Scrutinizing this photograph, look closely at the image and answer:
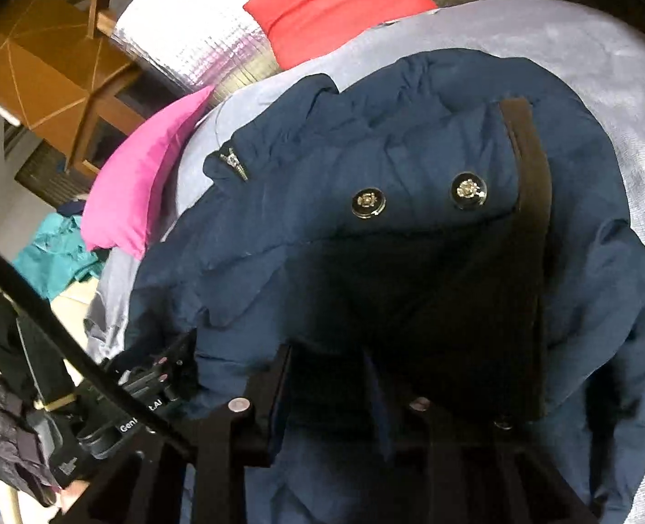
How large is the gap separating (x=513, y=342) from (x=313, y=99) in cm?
27.9

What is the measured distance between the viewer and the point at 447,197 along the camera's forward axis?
9.9cm

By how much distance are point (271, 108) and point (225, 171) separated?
3.39 inches

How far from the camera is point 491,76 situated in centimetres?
12.4

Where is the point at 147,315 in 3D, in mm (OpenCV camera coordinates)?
(-191, 56, 260)

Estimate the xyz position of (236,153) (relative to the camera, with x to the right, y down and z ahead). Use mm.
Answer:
(-92, -117, 276)

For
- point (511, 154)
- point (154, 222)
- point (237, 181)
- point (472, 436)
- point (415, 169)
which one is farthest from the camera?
point (154, 222)

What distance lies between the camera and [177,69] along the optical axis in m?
0.701

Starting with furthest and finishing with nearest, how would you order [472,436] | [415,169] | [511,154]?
[415,169], [511,154], [472,436]

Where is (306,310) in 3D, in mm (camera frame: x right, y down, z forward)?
(-7, 21, 120)

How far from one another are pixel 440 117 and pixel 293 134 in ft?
0.572

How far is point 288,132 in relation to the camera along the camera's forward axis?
0.869 ft

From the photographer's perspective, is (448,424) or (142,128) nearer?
(448,424)

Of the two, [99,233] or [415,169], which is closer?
[415,169]

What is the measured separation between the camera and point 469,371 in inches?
3.36

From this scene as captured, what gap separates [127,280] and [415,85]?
0.693m

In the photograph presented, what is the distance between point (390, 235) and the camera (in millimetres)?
112

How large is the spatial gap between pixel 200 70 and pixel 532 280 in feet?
3.420

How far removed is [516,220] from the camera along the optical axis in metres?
0.081

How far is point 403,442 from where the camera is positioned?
2.38 inches

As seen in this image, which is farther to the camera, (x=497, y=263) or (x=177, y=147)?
(x=177, y=147)

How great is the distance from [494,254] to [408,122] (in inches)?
3.56

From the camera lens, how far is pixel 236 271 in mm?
160
